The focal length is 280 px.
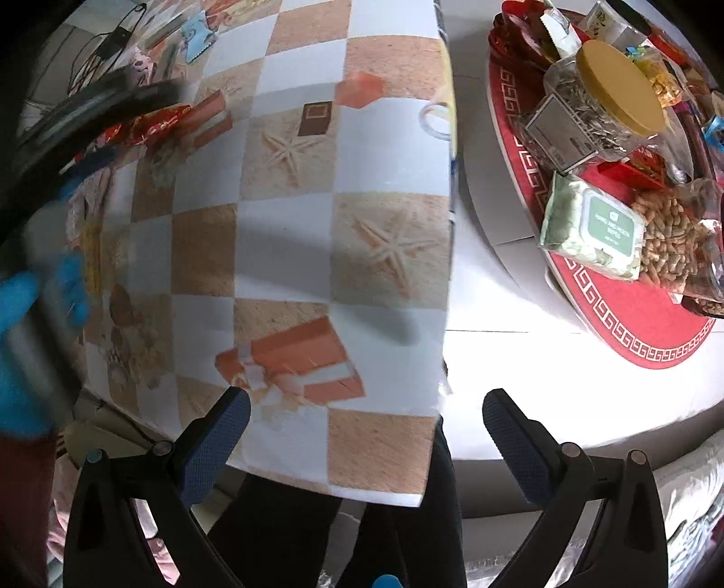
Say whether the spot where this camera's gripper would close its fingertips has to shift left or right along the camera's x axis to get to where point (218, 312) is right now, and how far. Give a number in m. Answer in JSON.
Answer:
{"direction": "left", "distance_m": 0.105}

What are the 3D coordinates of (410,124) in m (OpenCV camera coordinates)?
(0.029, -0.113, 0.141)

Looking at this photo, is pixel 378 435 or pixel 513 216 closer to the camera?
pixel 378 435

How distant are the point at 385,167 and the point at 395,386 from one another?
130 millimetres

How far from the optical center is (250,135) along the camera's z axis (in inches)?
6.40

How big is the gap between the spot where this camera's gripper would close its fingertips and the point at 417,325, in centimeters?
4.7

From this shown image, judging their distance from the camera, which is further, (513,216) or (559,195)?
(513,216)

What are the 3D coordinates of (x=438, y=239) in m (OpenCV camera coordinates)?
(0.042, -0.038, 0.146)

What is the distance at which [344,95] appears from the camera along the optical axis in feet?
0.473

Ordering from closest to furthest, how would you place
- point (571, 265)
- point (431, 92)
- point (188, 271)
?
point (431, 92) → point (188, 271) → point (571, 265)

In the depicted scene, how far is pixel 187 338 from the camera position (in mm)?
190

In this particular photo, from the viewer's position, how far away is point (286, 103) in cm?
15.4

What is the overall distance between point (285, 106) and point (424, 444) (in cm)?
25.3

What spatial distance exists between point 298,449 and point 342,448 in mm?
35

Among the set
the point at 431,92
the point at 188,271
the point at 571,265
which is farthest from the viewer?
the point at 571,265

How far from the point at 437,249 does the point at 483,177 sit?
1.250 feet

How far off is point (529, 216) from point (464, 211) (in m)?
0.402

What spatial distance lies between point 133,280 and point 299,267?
191mm

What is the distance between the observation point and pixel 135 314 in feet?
0.673

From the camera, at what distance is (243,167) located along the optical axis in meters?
0.166

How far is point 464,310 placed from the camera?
0.727 meters

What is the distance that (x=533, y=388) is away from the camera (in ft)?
2.401

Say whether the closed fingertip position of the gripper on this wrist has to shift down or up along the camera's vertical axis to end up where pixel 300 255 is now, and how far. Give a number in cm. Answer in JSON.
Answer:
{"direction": "up", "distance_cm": 6.9}

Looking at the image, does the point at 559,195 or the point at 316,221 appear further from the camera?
the point at 559,195

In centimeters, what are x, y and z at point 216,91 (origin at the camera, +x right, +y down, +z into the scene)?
(-12.8, -19.0, 16.0)

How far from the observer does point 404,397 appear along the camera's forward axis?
16.1cm

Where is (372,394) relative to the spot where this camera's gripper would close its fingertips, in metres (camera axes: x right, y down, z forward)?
(0.005, 0.016, 0.035)
